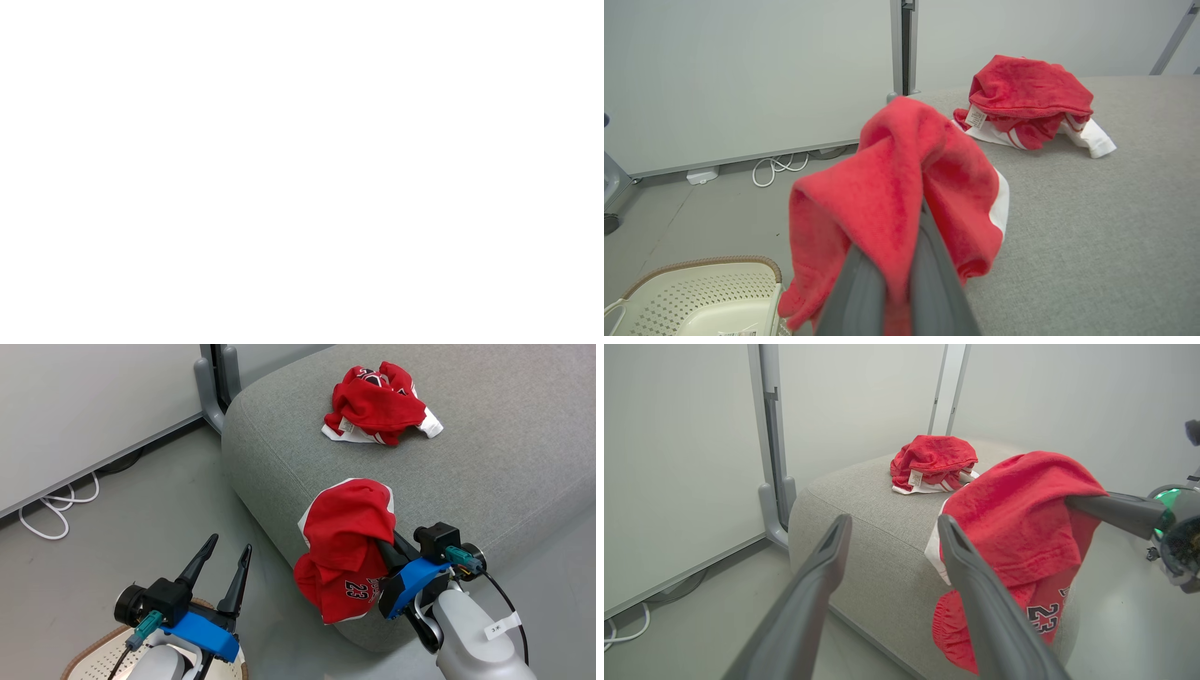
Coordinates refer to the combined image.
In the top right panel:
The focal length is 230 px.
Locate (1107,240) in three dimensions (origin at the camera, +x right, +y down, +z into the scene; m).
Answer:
(0.191, 0.069, 0.200)

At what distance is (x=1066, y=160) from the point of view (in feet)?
0.900

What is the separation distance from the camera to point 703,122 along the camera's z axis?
67.2cm

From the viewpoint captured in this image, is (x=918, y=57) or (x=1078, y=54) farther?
(x=1078, y=54)

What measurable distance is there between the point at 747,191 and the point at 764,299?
0.418 metres

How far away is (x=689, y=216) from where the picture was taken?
2.243 feet

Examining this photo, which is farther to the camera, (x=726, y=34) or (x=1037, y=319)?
(x=726, y=34)

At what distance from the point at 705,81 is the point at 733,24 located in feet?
0.604

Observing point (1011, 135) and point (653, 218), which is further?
point (653, 218)

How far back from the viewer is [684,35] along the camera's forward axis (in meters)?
0.529

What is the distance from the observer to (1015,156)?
285 millimetres

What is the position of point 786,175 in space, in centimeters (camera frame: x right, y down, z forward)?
(-41.3, 3.6, 81.2)

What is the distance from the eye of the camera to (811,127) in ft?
2.508

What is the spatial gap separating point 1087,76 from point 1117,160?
0.818m

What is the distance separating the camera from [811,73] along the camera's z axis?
656 millimetres

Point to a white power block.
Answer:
(702, 174)

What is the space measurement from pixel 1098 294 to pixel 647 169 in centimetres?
116.3

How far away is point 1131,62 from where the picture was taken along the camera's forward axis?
848 millimetres
